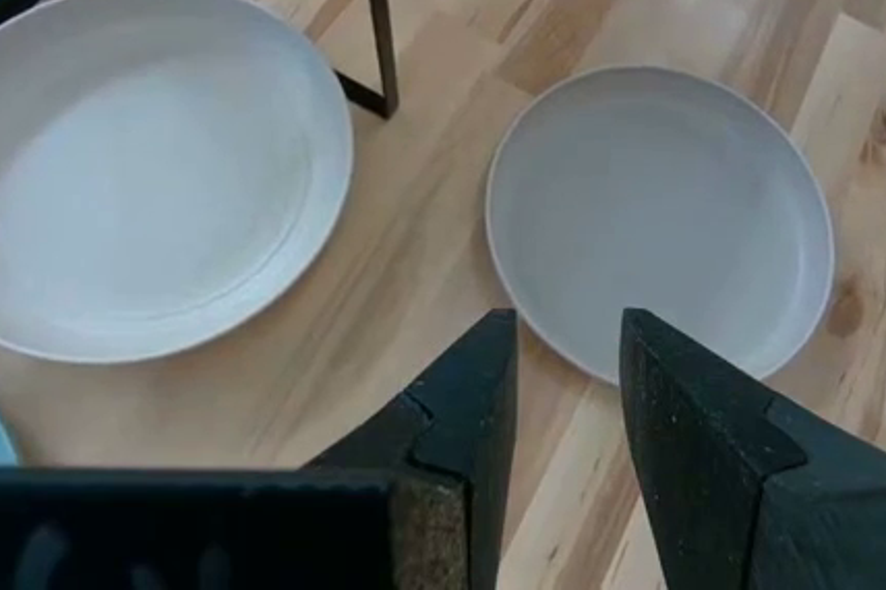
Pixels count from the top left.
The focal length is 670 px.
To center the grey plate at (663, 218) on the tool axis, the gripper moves 7.1 cm to the right and 6.9 cm down.
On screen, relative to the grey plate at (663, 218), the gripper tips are lower.
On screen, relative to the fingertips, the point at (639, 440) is lower.
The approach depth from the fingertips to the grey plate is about 25.4 cm.
